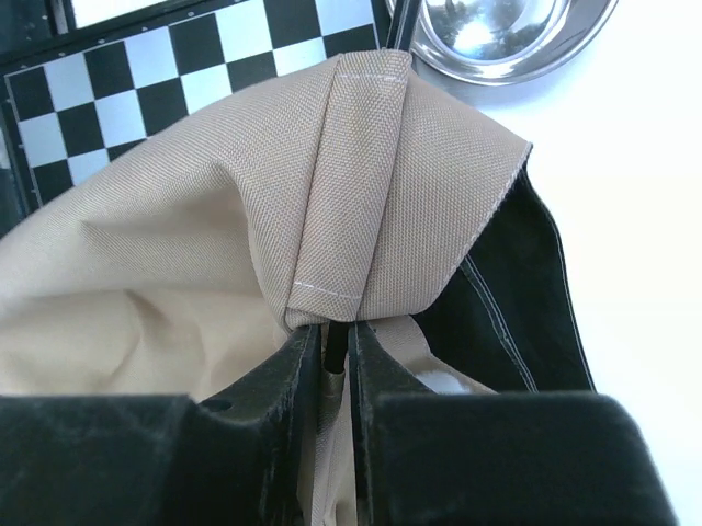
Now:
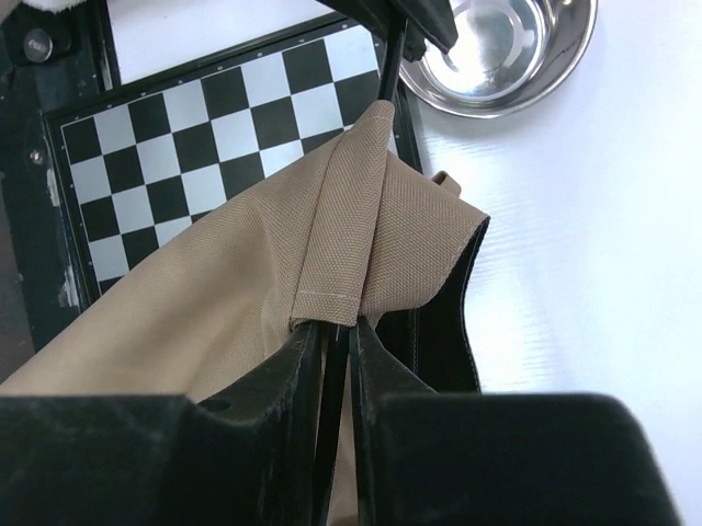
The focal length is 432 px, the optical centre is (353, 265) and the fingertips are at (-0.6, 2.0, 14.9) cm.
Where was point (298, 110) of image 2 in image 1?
[281, 66]
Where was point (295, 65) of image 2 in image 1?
[278, 14]
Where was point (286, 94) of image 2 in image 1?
[268, 49]
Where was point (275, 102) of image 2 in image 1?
[255, 57]
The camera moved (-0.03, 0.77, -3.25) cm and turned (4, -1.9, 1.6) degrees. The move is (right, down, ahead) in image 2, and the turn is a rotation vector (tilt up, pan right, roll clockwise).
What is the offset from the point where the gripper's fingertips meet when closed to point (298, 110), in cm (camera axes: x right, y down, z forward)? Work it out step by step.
In image 1: (281, 66)
Lens distortion: small
Corrected for the turn = (281, 66) rotated by (-4, 1.9, -1.6) degrees = (293, 104)
Disparity in y = 104 − 110 = -6 px, too small to triangulate
Depth by eye ≈ 33.9 cm
Right of the camera = (x − centre x) × depth ÷ focal length = (298 − 353) × 33.9 ÷ 432 = -4.3 cm
Down from the camera = (y − centre y) × depth ÷ focal length = (110 − 265) × 33.9 ÷ 432 = -12.2 cm
From the fingertips = (right, down, depth) − fingertips = (-4.3, -12.2, 33.9) − (-0.6, 2.0, 14.9) = (-3.7, -14.2, 19.0) cm
Between the fingers? no
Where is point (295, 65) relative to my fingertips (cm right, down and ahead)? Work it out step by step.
In image 1: (278, 14)
Lens distortion: small
Corrected for the turn = (278, 14) rotated by (-4, 1.9, -1.6) degrees = (289, 56)
Disparity in y = 56 − 65 = -9 px, too small to triangulate
Depth by eye ≈ 33.7 cm
Right of the camera = (x − centre x) × depth ÷ focal length = (295 − 353) × 33.7 ÷ 432 = -4.5 cm
Down from the camera = (y − centre y) × depth ÷ focal length = (65 − 265) × 33.7 ÷ 432 = -15.6 cm
From the fingertips = (right, down, depth) − fingertips = (-4.5, -15.6, 33.7) − (-0.6, 2.0, 14.9) = (-3.9, -17.6, 18.8) cm
Between the fingers? no
